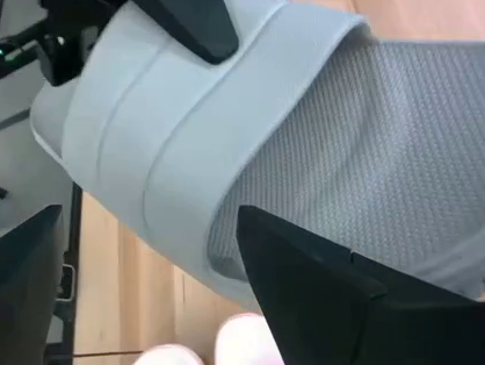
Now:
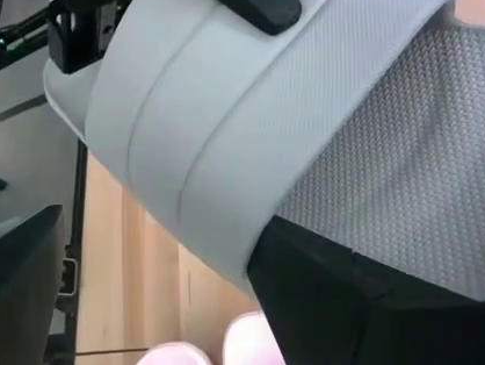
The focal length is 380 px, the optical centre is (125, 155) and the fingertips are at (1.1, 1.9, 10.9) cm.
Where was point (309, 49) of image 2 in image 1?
[244, 75]
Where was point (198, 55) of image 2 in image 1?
[154, 81]
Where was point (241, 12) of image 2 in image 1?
[189, 46]
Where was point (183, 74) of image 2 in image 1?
[142, 98]
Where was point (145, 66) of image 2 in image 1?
[111, 90]
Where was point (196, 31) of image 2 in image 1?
[153, 61]
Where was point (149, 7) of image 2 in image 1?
[115, 41]
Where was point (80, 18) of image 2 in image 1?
[66, 36]
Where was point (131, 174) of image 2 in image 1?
[103, 190]
